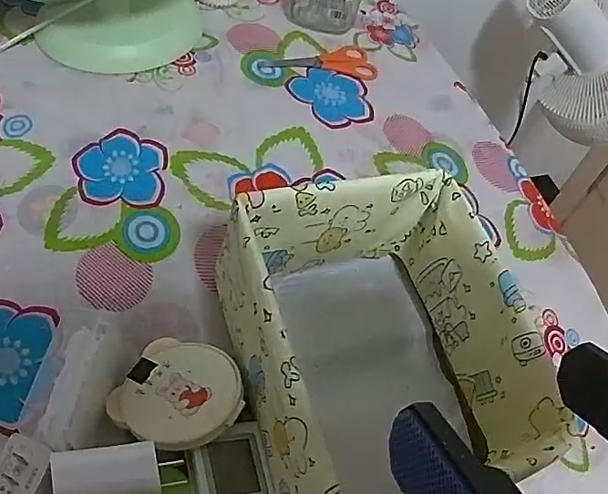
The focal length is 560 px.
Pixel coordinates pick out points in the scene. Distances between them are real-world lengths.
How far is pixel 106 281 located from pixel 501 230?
0.344 m

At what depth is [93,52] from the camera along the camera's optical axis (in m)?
0.475

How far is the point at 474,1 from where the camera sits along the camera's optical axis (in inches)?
33.31

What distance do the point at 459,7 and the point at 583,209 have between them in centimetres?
86.2

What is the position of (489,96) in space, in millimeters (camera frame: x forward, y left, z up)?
(1084, -392, 300)

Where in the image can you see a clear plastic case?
[76,381]

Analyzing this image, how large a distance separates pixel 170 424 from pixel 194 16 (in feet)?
1.364

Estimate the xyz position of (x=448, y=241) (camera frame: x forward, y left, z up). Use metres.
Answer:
(0.365, -0.097, 0.004)

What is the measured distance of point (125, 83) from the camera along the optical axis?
481 millimetres

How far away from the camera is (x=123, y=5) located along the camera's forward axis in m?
0.496

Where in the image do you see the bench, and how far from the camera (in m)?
[162,117], 0.468 m

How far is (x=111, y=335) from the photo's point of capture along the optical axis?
315mm

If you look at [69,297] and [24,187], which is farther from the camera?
[24,187]

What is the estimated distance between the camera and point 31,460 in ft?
0.834

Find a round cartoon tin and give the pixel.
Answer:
(176, 395)

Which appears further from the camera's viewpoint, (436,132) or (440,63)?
(440,63)

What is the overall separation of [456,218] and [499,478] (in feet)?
0.928

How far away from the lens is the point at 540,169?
148.7 centimetres

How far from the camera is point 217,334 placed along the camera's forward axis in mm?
371

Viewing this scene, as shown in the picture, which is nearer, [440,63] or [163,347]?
[163,347]

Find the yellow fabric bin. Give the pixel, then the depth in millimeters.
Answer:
[253, 299], 293 millimeters

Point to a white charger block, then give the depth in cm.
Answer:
(103,478), 25.1 cm
